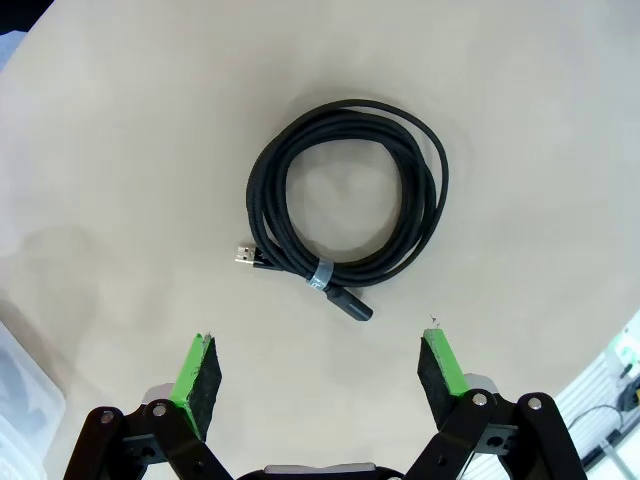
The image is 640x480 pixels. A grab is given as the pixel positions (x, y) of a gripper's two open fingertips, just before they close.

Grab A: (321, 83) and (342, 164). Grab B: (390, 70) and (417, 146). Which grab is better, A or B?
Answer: A

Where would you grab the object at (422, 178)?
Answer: [[374, 162], [421, 104]]

